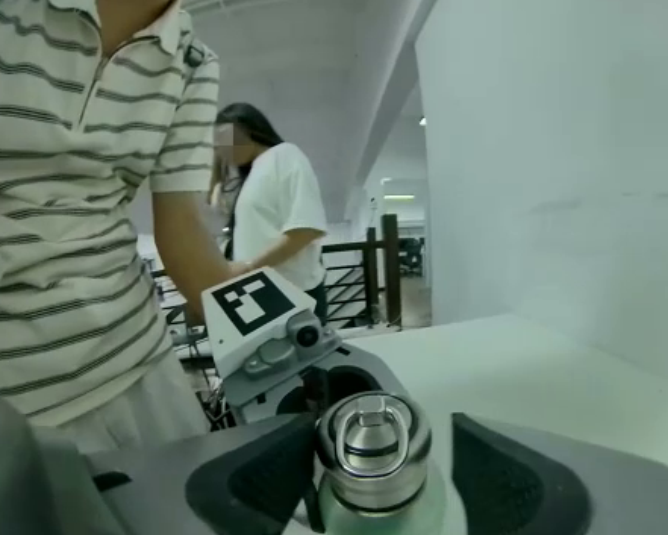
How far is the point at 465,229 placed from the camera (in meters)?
0.74

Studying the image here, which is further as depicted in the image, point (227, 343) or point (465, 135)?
point (465, 135)

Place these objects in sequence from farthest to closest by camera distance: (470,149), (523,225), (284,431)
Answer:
1. (470,149)
2. (523,225)
3. (284,431)

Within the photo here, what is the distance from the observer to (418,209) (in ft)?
14.89

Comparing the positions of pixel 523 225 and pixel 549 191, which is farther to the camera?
pixel 523 225

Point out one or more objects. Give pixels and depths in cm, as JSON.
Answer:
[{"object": "ringed lid", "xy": [373, 449], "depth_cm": 6.7}]

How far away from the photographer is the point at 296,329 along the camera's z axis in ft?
0.57

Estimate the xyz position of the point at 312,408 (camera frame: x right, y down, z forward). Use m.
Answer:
(-0.020, 0.108, 0.158)

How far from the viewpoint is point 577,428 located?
124mm

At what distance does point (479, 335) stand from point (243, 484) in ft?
1.65

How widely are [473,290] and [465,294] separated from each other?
2.36 inches

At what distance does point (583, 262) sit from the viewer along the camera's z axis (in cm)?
28.1

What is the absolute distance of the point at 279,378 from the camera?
15.9 centimetres

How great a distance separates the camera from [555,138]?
321 mm

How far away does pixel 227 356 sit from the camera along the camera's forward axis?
148mm

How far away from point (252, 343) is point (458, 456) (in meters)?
0.15

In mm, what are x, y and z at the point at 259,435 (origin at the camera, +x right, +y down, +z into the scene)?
(-28, 55, 65)

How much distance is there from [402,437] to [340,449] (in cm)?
2.4
